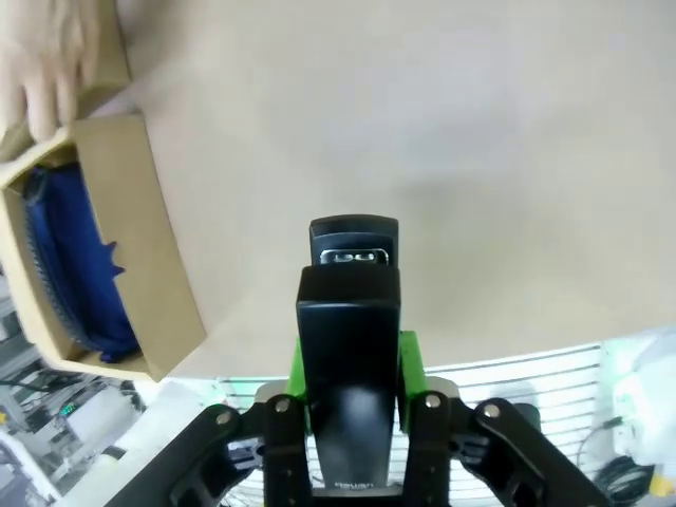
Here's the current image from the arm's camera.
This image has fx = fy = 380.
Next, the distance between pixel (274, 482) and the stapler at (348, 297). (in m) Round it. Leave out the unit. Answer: 0.05
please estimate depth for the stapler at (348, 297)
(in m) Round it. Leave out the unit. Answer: 0.10
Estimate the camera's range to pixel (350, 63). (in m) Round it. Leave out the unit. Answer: 0.25
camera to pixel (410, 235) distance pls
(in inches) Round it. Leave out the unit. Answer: 11
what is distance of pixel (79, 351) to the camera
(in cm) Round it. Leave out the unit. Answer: 38
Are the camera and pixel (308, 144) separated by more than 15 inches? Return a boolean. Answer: false
